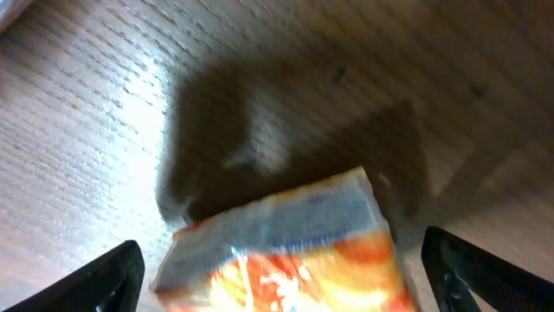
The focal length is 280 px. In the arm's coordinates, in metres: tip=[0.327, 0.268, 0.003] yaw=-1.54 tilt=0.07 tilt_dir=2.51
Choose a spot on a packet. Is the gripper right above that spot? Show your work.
Packet: at (293, 252)
Where the gripper would land: (273, 258)
Gap right in the picture: about 0.007 m
Gap up in the picture: about 0.017 m
Picture right, in the arm's axes = (cos(yaw), sin(yaw)) = (cos(-1.54), sin(-1.54)) = (0.031, -1.000)
Picture up, in the arm's axes = (-sin(yaw), cos(yaw)) = (1.000, 0.031)
Move = gap right * picture right + gap up * picture up = 0.007 * (0.031, -1.000) + 0.017 * (1.000, 0.031) = (0.017, -0.006) m
New position = tip + move = (0.327, 0.268) + (0.017, -0.006) = (0.344, 0.262) m
Distance to move = sqrt(0.017^2 + (-0.006)^2) = 0.018 m
Lined up (within 0.02 m)? 0.018 < 0.02, so yes
